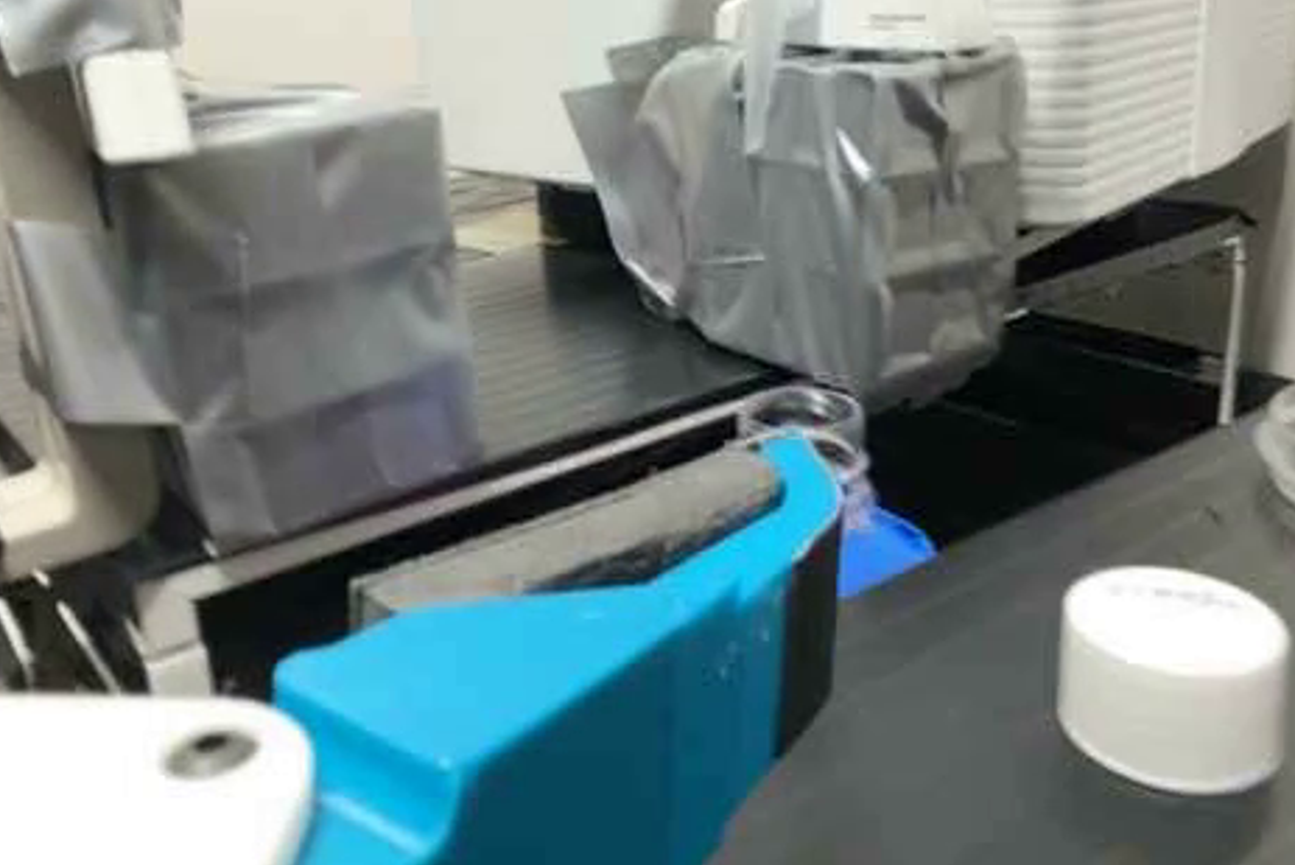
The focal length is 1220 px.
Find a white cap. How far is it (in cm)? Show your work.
Location: (1170, 690)
Endpoints: (1166, 789), (1179, 571)
Span in the image = √((1179 - 1166)² + (789 - 571)²) = 218 px
True span ≈ 4.3 cm
Depth = focal length × true span / span in the image = 1220 × 4.3 / 218 = 24.1 cm
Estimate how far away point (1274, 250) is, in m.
0.735
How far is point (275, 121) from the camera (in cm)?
33.2
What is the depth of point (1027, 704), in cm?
25.7
